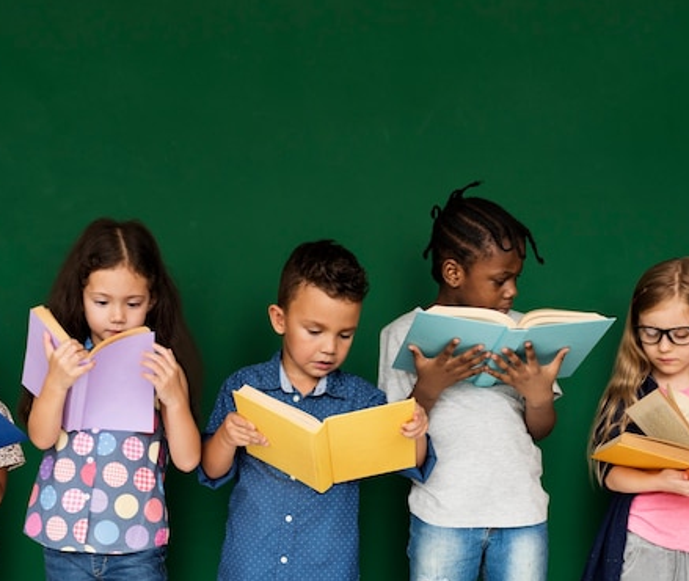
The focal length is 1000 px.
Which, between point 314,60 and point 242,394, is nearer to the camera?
point 242,394

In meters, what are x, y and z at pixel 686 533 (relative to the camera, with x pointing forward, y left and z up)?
(2.35, -0.79, -0.56)

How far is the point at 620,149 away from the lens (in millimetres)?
2810

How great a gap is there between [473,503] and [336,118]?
3.65ft

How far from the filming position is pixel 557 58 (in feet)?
9.16

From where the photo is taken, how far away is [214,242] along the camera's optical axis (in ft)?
8.98

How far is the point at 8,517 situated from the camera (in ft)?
8.91

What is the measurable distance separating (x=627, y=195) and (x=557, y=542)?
3.23 feet

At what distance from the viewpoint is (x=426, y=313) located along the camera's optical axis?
2055mm

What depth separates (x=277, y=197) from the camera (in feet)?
9.02

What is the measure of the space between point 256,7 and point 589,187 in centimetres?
105

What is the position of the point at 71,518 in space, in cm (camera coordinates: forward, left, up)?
(214, 58, -49)

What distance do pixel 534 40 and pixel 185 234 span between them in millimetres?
1105

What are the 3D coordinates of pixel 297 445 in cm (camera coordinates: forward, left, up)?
(198, 9, -30)

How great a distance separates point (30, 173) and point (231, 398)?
36.6 inches

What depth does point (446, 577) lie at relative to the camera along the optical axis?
2281mm

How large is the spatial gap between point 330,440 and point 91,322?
63cm

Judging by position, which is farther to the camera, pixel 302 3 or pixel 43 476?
pixel 302 3

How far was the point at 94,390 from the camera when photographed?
213cm

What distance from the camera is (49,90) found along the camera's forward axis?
270 centimetres
